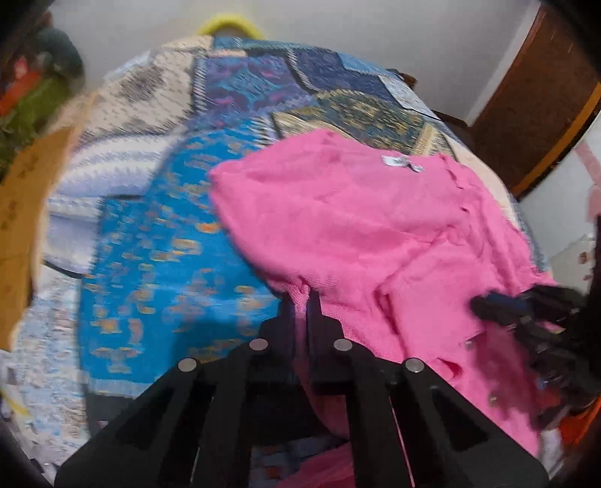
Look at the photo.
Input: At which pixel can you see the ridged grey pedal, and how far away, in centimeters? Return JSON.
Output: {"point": null, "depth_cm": null}
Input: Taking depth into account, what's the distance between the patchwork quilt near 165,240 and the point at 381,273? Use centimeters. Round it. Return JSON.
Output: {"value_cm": 14}
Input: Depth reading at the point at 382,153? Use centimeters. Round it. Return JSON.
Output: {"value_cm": 20}
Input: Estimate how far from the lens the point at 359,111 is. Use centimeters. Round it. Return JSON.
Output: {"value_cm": 24}
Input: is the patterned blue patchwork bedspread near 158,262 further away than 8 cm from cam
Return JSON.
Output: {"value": true}
